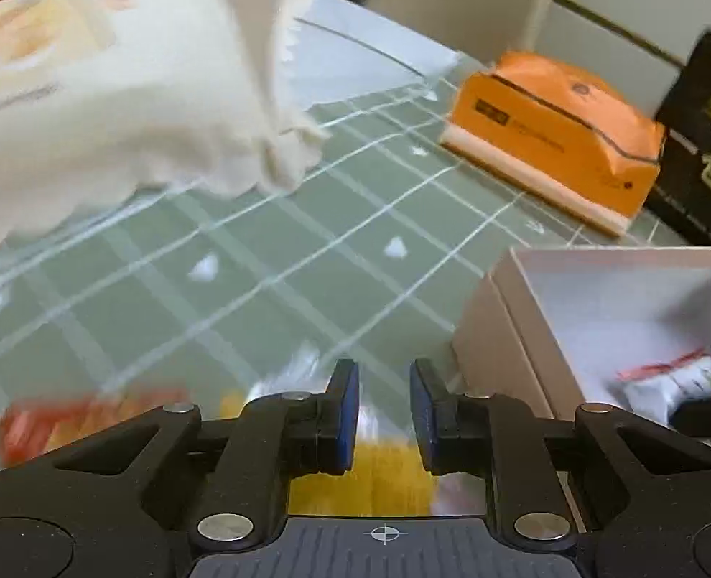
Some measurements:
Q1. Please compare the box at column 619, row 271 and the point at column 401, row 16 and say which is nearer to the camera.
A1. the box at column 619, row 271

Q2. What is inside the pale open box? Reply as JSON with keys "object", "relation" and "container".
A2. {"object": "white and red packet", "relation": "in", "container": "pale open box"}

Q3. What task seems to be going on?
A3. The gripper seems to be picking up small packaged items from the table, perhaps to put them in the open box.

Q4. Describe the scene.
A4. A dark two-fingered gripper reaches over a green checked tablecloth with white lines and small pale shapes. An orange pack stands at the back right, an open pale box sits at the right, and a cream item with a scalloped edge is at the upper left. Blurry red and yellow items lie near the gripper.

Q5. For this image, determine the depth of the point at column 516, row 205.
A5. 35.9 centimeters

Q6. In terms of distance to the camera, which is greater: the point at column 569, row 3 or the point at column 139, row 87?
A6. the point at column 569, row 3

